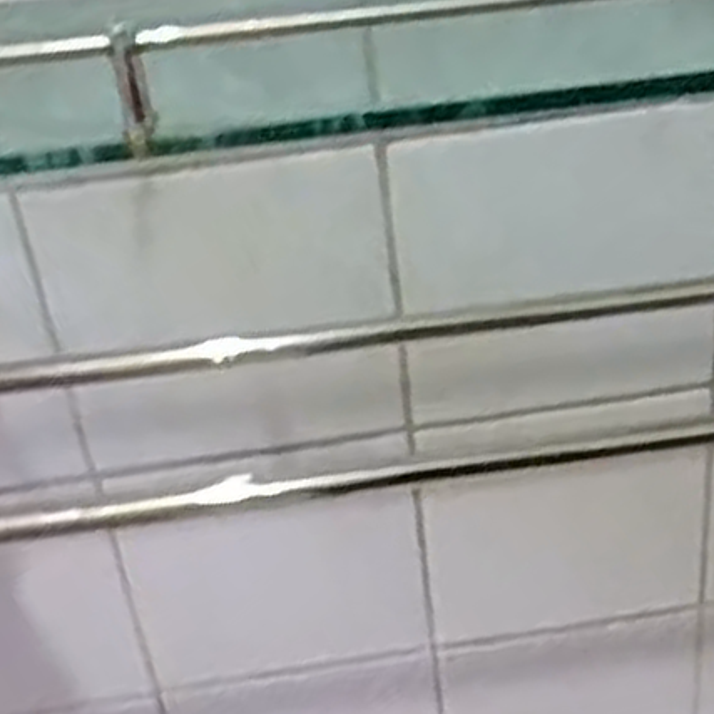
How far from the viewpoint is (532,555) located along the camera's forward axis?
693 mm

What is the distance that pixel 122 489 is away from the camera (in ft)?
2.064

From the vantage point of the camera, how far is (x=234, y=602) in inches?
27.13

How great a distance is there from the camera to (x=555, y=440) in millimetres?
628

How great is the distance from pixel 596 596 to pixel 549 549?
50mm

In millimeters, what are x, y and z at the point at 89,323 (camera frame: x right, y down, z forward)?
(-119, -15, 578)

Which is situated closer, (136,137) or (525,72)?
(136,137)

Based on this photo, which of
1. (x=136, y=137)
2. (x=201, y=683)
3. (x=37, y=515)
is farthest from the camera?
(x=201, y=683)

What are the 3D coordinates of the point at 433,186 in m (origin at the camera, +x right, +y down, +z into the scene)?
(0.033, -0.073, 0.550)

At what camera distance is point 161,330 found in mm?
588

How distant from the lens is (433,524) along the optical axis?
665 mm

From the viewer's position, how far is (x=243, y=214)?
566 millimetres

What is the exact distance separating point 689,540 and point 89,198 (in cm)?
37.1

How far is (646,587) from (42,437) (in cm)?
34.1

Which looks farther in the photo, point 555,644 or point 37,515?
point 555,644

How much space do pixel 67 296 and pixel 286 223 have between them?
10.2cm

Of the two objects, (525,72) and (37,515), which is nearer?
(37,515)

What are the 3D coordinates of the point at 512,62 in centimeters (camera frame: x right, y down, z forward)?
(6.5, -12.3, 53.5)

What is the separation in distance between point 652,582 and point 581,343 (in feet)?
0.583

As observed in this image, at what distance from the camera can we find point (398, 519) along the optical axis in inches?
26.07

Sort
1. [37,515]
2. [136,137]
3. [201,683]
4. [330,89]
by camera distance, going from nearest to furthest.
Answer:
[136,137]
[37,515]
[330,89]
[201,683]

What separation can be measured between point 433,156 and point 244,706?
356 mm

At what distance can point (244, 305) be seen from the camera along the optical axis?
0.587 m
